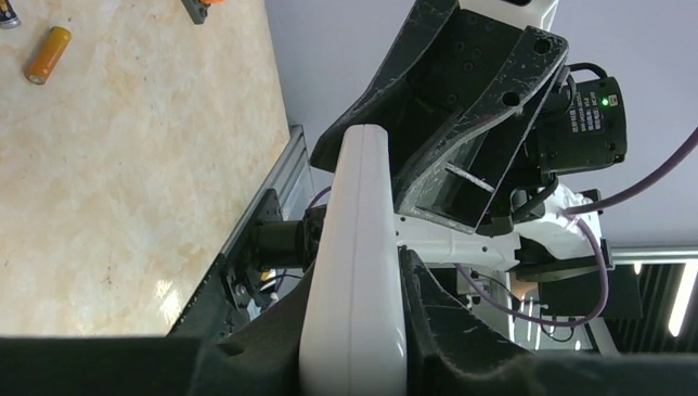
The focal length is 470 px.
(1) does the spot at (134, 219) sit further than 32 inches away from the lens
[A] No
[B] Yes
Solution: [A]
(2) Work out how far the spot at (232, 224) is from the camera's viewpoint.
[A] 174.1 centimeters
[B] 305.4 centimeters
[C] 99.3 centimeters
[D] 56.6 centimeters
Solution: [D]
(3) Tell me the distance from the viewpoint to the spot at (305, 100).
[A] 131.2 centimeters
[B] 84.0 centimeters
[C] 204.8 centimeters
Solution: [B]
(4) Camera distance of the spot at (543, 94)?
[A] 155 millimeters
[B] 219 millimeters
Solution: [B]
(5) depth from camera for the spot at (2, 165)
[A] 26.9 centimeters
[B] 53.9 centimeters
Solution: [A]
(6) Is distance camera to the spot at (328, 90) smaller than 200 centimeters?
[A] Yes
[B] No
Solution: [A]
